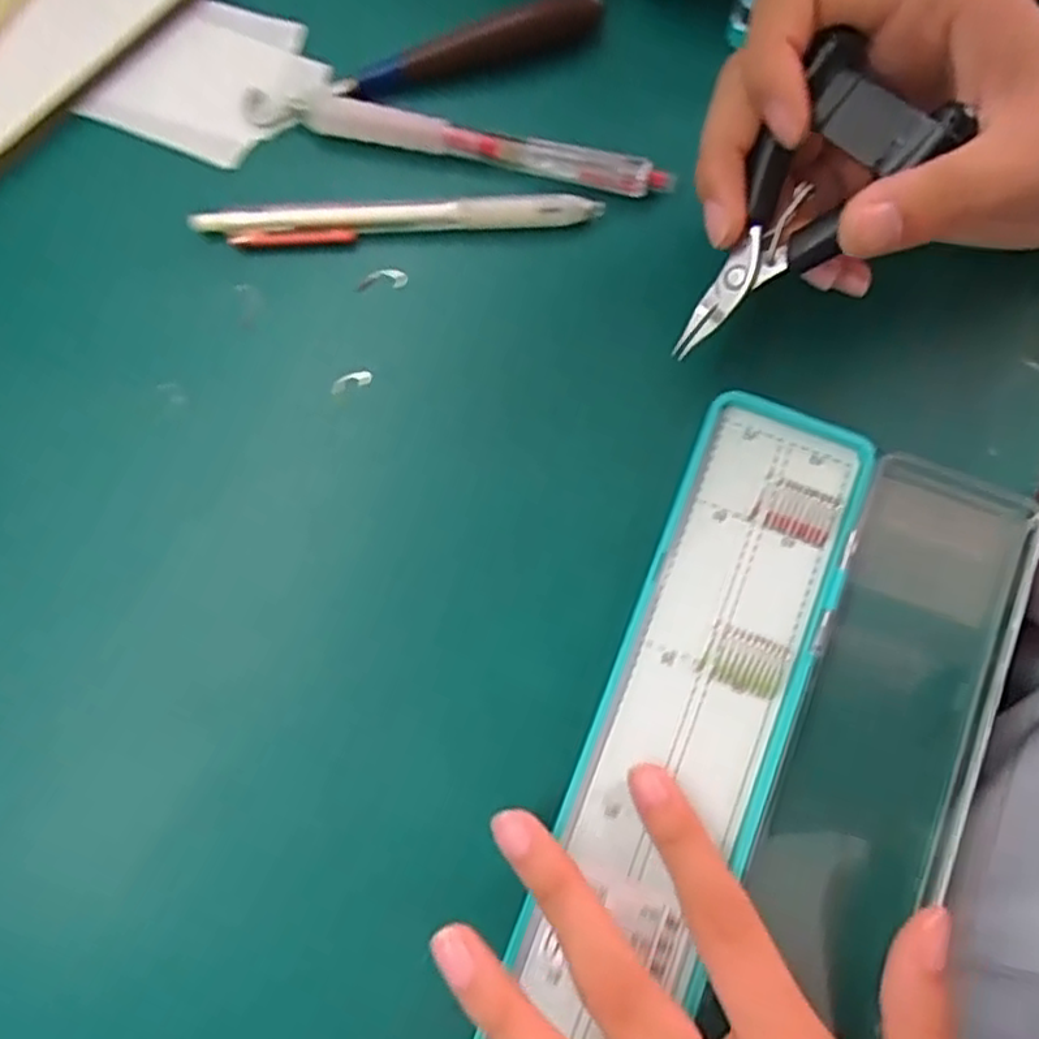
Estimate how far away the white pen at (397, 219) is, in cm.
29.1
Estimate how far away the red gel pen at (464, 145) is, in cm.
29.5
